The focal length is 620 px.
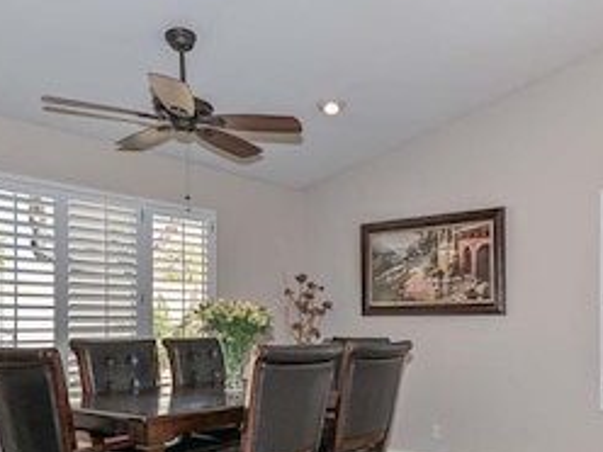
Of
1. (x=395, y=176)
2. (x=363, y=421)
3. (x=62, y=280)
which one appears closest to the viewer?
(x=363, y=421)

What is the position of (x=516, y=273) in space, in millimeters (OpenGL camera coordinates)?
(1719, -376, -4682)

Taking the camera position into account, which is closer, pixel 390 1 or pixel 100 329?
pixel 390 1

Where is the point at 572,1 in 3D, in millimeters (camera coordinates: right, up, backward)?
(1706, 1375, -3861)

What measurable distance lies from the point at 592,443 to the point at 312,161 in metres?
3.38

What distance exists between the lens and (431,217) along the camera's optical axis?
529 cm

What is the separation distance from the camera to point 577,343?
4.22 m

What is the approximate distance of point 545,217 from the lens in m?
4.56

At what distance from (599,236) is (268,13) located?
2627 mm

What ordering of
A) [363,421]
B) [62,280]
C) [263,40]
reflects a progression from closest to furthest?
[363,421], [263,40], [62,280]

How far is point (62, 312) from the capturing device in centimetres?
468

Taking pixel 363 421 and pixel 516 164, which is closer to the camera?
pixel 363 421

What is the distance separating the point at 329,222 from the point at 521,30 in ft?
8.78

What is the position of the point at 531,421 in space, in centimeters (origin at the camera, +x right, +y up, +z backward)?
(179, -151, -440)

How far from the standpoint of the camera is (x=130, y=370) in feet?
13.1

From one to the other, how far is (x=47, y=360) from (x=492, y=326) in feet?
10.9

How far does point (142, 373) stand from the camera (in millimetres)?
4060

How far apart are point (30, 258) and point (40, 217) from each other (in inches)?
11.8

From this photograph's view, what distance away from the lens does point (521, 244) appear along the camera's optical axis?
468 cm

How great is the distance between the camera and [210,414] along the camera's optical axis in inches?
113

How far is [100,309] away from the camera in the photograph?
487cm

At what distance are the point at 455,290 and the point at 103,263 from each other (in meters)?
2.74

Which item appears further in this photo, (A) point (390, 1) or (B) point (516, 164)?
(B) point (516, 164)
